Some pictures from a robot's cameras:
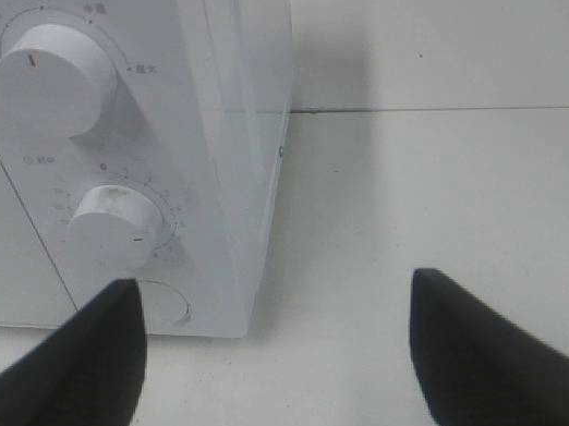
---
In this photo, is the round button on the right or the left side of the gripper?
Left
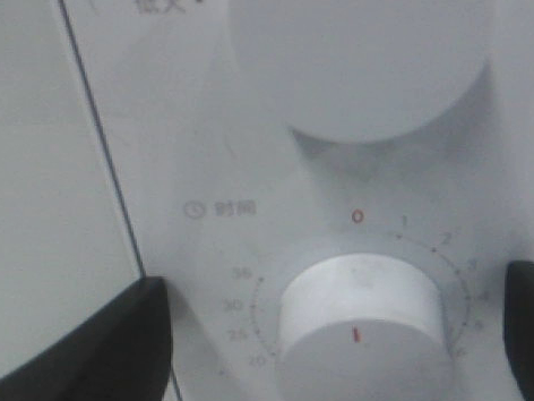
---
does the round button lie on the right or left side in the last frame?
Right
